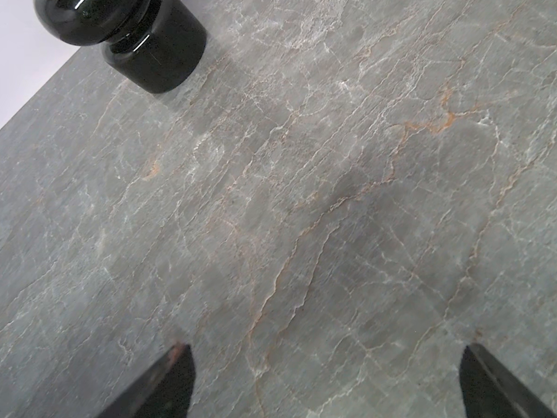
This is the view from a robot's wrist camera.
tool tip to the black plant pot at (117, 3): 0.29m
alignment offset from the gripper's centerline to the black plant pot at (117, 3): left: 0.16m, up: 0.10m
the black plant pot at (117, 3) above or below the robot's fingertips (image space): above
